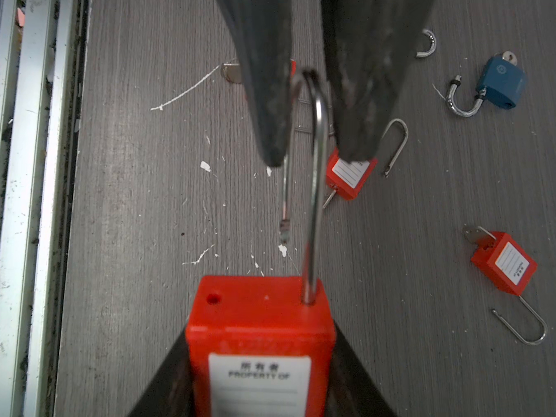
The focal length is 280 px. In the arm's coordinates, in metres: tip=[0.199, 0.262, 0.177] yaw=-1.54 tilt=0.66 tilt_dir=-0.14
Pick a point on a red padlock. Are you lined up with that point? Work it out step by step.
Red padlock: pixel (261, 322)
Spot straight below the gripper: (258, 331)
Error right in the image ≈ -0.003 m
Error up in the image ≈ 0.010 m
Image right, in the arm's axes = (cos(yaw), sin(yaw)) = (cos(-1.54), sin(-1.54)) = (0.031, -1.000)
Image up, in the arm's axes = (-sin(yaw), cos(yaw)) = (1.000, 0.031)
Move = error right · image right + error up · image up = -0.003 · (0.031, -1.000) + 0.010 · (1.000, 0.031) = (0.010, 0.003) m
Target = tip + move = (0.199, 0.262) + (0.010, 0.003) = (0.209, 0.265) m
Length of the move = √(0.010² + 0.003²) = 0.010 m
Lined up (within 0.02 m)? 0.010 < 0.02, so yes
